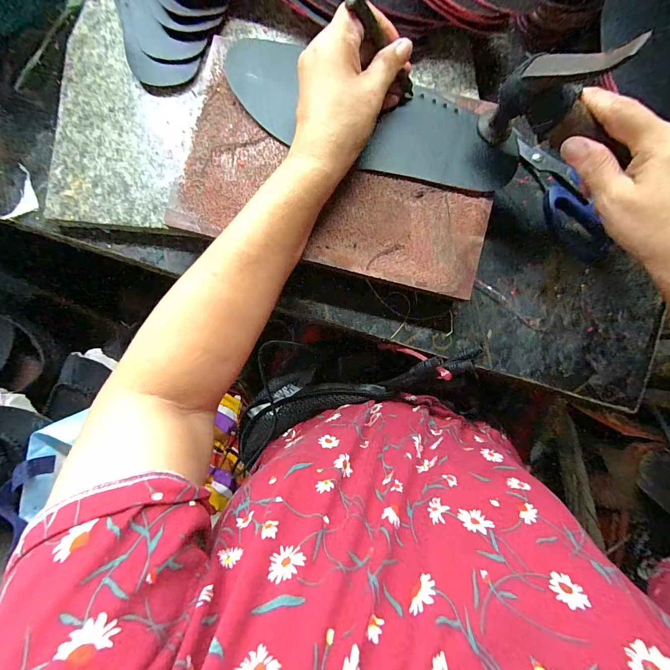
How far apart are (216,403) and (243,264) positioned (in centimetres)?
11.7

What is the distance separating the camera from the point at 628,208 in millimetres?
226

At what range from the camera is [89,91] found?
0.32 m

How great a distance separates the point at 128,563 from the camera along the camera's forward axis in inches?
5.77

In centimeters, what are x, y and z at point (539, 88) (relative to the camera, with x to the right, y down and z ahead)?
(14.1, -17.0, 22.8)

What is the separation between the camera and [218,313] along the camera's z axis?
232mm

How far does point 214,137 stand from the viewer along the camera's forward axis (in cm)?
29.5

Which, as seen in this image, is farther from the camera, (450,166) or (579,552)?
(450,166)

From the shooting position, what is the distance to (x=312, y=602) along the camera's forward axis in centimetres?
15.5

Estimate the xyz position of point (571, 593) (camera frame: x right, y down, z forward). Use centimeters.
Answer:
(12.8, 14.0, 17.9)

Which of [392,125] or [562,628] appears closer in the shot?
[562,628]

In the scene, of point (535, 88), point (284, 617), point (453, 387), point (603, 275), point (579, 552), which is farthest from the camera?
point (453, 387)

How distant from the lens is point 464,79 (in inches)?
12.72

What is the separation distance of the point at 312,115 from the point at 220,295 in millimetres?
145

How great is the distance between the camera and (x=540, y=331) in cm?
32.6

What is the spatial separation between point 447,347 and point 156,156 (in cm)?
33.6

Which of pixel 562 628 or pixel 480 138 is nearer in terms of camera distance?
pixel 562 628

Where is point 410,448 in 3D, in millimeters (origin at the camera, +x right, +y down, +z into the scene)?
(63, 95, 276)

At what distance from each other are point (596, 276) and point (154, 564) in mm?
415

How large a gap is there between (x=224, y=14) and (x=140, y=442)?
1.273ft

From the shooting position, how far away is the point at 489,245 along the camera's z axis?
33.6cm

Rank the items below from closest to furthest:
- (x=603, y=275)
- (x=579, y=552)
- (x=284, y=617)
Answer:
(x=284, y=617), (x=579, y=552), (x=603, y=275)

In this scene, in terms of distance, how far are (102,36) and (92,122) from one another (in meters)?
0.09
